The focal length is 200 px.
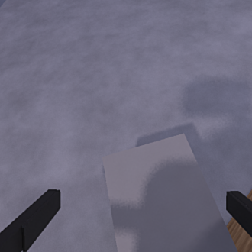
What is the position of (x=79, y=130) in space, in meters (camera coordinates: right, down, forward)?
(-0.061, 0.006, 0.262)

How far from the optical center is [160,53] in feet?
1.028

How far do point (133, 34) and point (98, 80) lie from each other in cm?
11.9

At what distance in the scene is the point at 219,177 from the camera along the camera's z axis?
7.90 inches

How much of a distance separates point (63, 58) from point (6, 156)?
185 millimetres

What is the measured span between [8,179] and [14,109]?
0.110m

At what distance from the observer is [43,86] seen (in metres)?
0.320

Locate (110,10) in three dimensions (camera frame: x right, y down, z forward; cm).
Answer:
(-3.2, -23.7, 40.7)

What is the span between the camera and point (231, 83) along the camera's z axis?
10.15 inches

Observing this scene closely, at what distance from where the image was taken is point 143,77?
292mm

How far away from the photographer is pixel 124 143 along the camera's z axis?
0.241 meters

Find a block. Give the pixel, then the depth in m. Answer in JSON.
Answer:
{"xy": [166, 209], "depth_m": 0.116}

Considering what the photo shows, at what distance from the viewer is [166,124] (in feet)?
0.798

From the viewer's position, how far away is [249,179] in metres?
0.195
